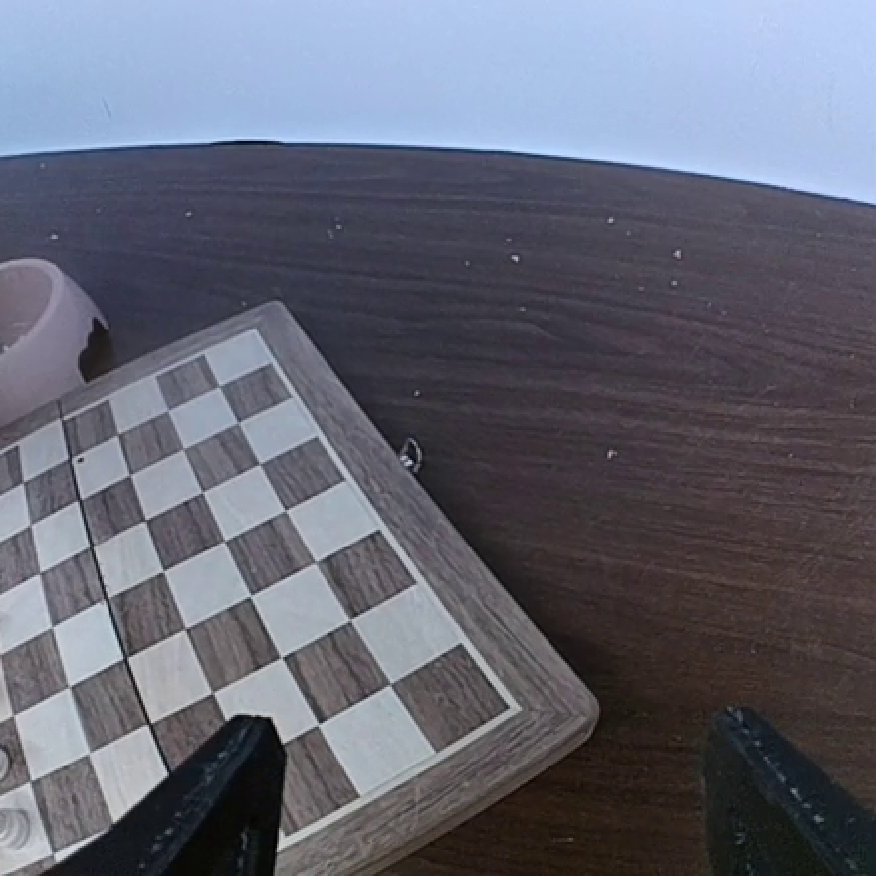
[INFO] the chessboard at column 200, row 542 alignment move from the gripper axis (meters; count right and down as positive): -0.122, 0.078
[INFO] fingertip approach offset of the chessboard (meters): 0.155
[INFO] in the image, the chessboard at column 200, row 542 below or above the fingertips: above
